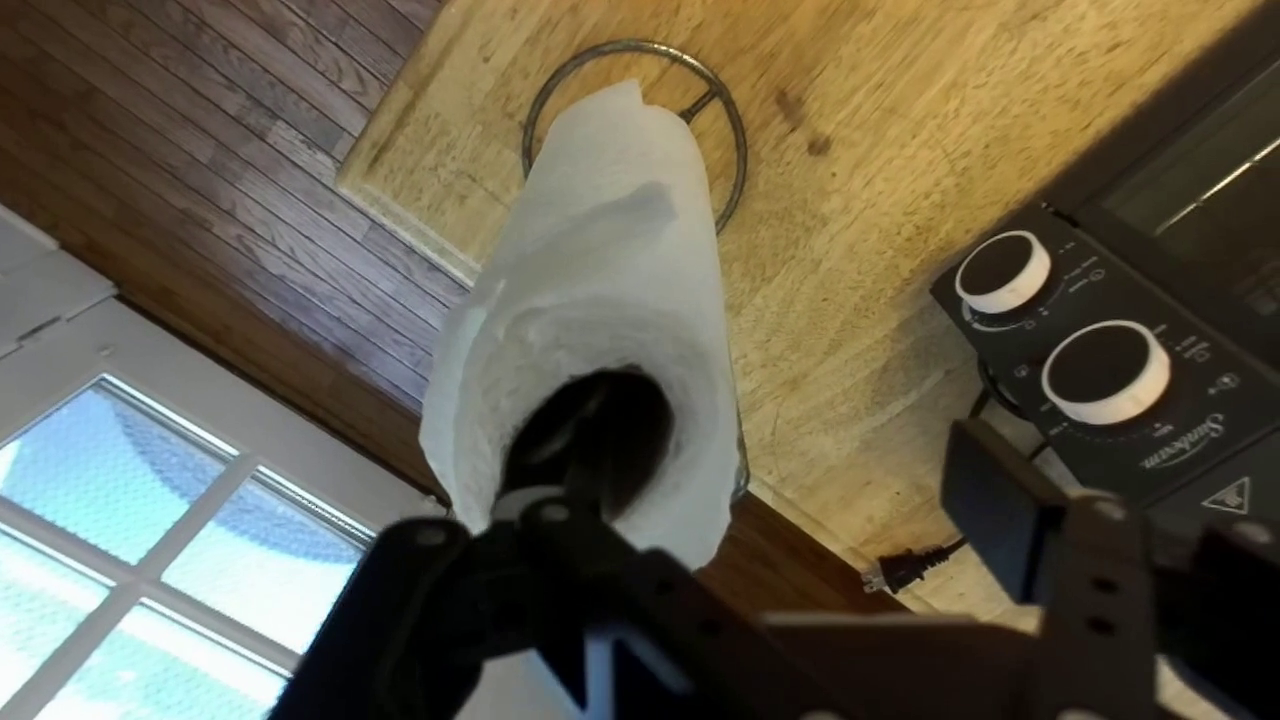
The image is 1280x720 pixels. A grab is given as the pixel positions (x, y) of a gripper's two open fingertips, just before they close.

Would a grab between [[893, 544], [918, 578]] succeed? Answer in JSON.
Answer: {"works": true}

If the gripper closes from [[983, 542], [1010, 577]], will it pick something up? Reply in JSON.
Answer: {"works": false, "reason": "misses"}

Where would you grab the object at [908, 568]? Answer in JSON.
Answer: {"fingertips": [[916, 536], [943, 571]]}

